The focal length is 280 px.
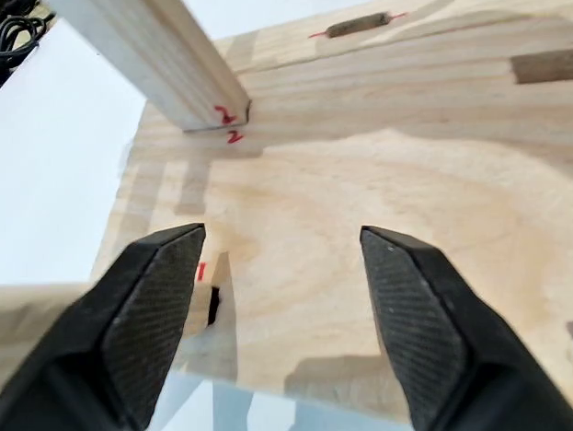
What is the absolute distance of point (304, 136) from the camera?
142mm

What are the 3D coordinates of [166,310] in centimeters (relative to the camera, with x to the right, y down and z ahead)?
(-3.1, 2.5, 7.2)

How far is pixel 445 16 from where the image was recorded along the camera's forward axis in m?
0.146

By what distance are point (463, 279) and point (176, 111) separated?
158 millimetres

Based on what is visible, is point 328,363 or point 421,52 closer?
point 328,363

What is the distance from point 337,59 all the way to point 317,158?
6.5cm

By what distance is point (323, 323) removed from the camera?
0.102 m

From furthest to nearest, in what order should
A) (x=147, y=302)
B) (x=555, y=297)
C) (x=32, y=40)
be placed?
1. (x=32, y=40)
2. (x=555, y=297)
3. (x=147, y=302)

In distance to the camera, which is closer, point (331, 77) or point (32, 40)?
point (331, 77)

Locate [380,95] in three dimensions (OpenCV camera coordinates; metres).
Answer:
(0.046, -0.058, 0.139)

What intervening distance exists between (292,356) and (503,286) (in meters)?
0.075

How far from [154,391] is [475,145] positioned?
13.8 cm

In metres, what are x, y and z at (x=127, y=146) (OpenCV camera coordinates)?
(-0.106, -0.045, 0.187)

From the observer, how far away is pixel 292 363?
0.331 feet

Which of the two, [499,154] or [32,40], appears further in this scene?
[32,40]

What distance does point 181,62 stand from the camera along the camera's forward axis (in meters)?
0.133

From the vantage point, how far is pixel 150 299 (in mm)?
63

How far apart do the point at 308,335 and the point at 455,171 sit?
8.6cm

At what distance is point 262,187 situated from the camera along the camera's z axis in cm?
13.7

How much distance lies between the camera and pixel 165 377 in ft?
0.234

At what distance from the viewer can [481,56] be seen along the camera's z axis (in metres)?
0.131

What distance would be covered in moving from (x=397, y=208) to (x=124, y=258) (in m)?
0.096

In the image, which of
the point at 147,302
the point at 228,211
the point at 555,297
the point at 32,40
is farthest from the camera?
the point at 32,40
